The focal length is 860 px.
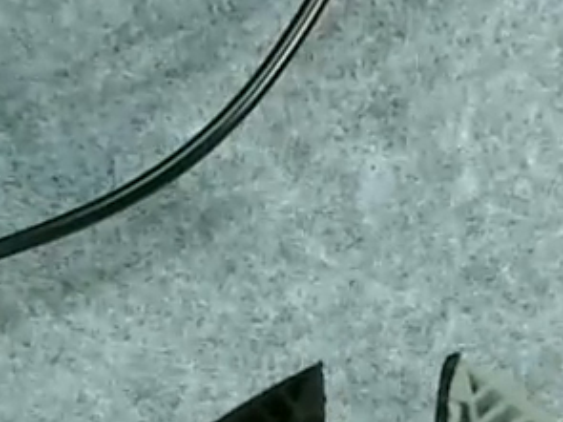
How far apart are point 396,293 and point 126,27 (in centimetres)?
6.5

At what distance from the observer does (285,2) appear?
14.1cm

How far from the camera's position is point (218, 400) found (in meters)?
0.170

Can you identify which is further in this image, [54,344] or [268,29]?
[54,344]

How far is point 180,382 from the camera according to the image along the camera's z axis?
0.169 meters

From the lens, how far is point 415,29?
0.460ft

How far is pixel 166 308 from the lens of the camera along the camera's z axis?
16.4 centimetres

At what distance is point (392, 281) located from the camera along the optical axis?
6.17 inches

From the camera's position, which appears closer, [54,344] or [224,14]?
[224,14]

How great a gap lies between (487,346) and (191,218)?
0.197 feet

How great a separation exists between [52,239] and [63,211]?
13mm

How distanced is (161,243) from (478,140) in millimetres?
59

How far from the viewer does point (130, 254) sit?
6.31 inches

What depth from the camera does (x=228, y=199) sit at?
15.4 centimetres

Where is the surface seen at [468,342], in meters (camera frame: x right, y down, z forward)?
(0.035, 0.025, 0.160)

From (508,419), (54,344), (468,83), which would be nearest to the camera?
(508,419)

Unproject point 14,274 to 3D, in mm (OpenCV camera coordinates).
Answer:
(-49, 12, 164)

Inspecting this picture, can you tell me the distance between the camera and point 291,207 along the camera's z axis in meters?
0.154

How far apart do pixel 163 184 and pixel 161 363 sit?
41 millimetres

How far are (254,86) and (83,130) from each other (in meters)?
0.035

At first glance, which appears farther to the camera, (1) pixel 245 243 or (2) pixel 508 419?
(1) pixel 245 243

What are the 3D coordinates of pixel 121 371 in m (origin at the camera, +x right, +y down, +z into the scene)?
(-0.031, 0.031, 0.170)

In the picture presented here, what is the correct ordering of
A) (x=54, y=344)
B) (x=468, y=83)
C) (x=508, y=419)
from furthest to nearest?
(x=54, y=344) → (x=468, y=83) → (x=508, y=419)
